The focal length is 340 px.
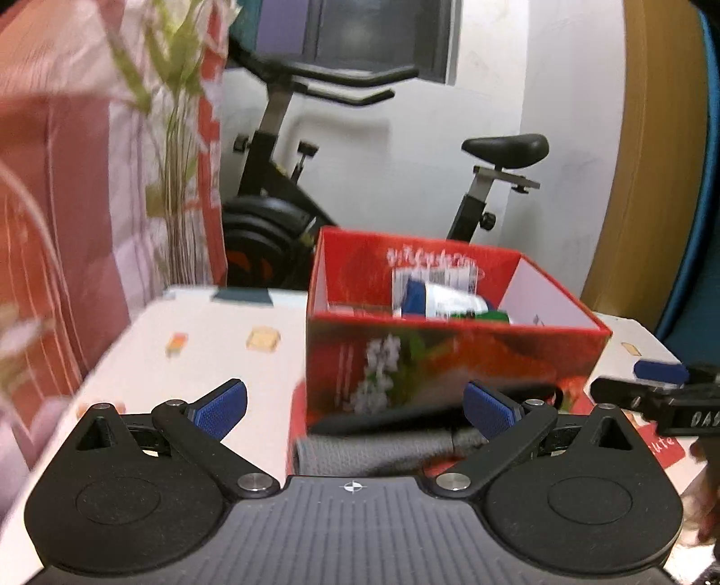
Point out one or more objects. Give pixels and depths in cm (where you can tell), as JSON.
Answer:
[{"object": "grey knitted cloth", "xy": [374, 450], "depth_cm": 22.5}, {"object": "patterned table", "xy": [203, 356], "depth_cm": 37.2}, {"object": "red sheet", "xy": [666, 446]}, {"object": "blue-and-white soft pack", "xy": [443, 303], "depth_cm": 42.6}, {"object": "black exercise bike", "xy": [282, 187], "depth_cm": 81.4}, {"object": "red cardboard box", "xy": [455, 356], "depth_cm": 26.4}]

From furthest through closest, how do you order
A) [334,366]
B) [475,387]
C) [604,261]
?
[604,261]
[334,366]
[475,387]

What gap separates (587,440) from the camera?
0.209 ft

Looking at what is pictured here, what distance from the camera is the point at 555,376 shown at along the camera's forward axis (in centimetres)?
28.5

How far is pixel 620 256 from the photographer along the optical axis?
0.569 m

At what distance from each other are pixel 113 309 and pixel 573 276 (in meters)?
0.954

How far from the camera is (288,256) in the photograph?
0.871 metres

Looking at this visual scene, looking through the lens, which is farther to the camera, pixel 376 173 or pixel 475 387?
pixel 376 173

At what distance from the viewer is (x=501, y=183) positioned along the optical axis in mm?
1085

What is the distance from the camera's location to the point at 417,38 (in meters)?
0.952

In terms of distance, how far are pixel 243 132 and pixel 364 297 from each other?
0.844 metres

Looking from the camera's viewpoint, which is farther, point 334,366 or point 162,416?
point 334,366

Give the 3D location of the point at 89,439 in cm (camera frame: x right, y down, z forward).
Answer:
(-7.2, 3.8, 6.4)

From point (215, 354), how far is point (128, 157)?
28.8 centimetres

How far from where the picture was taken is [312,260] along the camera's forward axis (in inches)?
34.78

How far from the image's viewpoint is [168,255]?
50.0 cm

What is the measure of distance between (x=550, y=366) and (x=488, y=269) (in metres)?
0.219

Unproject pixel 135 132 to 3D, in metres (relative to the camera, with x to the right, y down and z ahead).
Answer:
(-0.294, -0.228, 0.336)
